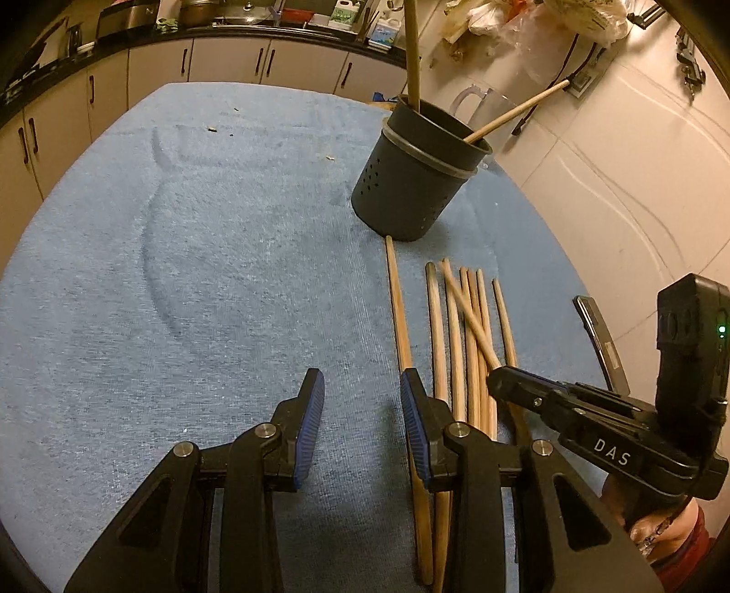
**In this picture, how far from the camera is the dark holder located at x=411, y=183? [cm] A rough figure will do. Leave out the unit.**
18

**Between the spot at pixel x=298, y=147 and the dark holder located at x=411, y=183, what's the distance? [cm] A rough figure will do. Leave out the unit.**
15

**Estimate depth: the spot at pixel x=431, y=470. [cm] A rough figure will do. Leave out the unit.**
7

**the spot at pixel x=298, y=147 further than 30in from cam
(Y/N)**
N

